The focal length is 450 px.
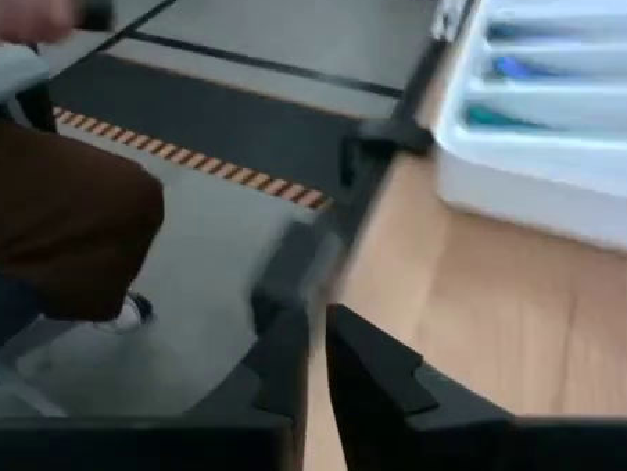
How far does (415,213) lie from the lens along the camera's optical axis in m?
0.28

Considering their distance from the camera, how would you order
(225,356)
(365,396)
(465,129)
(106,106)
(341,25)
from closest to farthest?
(365,396) < (465,129) < (225,356) < (106,106) < (341,25)

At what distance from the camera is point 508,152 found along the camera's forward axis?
0.941 ft

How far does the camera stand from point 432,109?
13.44 inches

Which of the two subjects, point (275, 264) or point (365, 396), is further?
point (275, 264)

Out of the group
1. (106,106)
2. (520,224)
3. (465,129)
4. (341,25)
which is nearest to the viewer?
(520,224)

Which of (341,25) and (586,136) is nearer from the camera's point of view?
(586,136)

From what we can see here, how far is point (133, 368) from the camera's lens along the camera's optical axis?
3.345ft

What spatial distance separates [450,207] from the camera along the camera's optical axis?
281 mm

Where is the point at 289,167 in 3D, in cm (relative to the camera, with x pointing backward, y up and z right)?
(-149.4, 22.5, -8.4)

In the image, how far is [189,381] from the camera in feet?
3.30

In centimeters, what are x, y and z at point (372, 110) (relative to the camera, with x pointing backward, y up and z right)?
(-170.1, 46.4, 21.4)

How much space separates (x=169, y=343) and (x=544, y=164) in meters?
0.97

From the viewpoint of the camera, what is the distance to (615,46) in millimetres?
339

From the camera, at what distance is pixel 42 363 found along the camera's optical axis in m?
1.02

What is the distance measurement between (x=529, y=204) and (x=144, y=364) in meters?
0.99

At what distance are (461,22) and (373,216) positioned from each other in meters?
0.24

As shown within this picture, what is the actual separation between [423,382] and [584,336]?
0.648 ft

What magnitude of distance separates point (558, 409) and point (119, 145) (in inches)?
64.17

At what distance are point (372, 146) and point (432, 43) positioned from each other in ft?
0.52

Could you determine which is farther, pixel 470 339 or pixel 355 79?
pixel 355 79

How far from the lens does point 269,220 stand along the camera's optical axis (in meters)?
1.33

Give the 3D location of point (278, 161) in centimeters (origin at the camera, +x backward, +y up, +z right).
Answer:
(-151.6, 24.8, -12.3)
